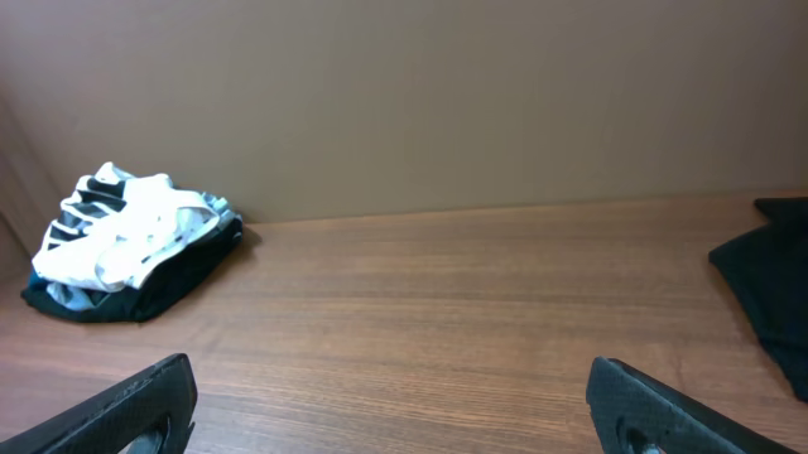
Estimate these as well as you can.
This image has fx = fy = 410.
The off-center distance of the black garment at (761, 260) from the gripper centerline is 33.3cm to the right.
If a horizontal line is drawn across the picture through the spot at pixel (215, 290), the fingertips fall below it.
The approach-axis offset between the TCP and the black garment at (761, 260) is 25.9cm.
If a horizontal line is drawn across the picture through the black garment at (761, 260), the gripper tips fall below it.
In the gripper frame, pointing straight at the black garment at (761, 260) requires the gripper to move down.
